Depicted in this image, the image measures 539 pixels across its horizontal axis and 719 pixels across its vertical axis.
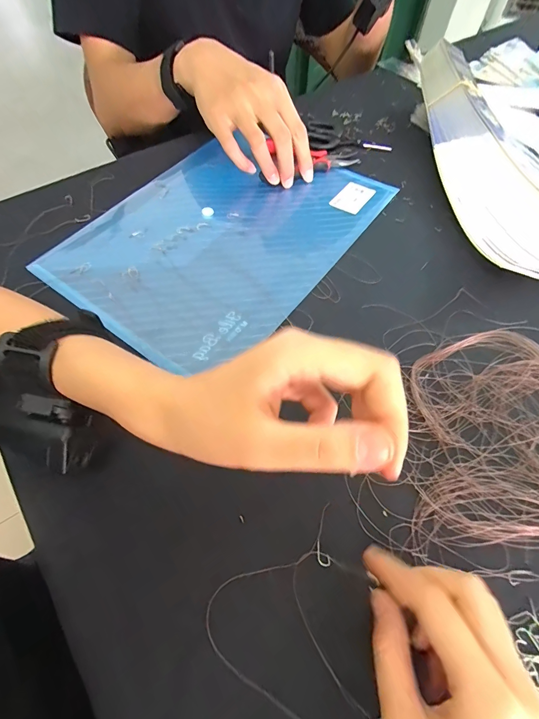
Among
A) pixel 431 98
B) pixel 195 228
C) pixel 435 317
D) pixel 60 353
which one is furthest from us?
pixel 431 98

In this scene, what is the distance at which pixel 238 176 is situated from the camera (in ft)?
1.255

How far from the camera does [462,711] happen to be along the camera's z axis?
14.1 cm

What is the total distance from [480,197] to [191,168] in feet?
1.075

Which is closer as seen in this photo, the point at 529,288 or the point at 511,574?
the point at 511,574

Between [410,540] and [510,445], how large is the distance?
10.5 cm

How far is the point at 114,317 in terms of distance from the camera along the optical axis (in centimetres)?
30.5

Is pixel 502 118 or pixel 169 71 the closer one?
pixel 169 71

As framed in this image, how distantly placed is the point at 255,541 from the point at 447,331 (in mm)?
235

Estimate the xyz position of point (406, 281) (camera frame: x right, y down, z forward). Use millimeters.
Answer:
(132, -76, 334)

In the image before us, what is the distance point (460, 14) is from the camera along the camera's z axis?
55.74 inches

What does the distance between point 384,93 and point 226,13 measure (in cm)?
29.8

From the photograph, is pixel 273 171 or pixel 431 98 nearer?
pixel 273 171

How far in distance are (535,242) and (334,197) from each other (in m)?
0.208

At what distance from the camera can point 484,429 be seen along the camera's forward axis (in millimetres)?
261

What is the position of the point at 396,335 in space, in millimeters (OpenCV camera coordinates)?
(110, -20, 299)

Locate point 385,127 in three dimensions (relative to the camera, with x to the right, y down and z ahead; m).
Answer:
(0.157, -0.313, 0.465)

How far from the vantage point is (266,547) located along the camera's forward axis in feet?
0.802

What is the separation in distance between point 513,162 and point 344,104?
245mm

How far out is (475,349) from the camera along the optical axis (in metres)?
0.285

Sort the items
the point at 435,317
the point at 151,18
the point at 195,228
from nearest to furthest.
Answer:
the point at 435,317 < the point at 195,228 < the point at 151,18

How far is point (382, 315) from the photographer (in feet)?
1.019

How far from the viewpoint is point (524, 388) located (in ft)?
0.898
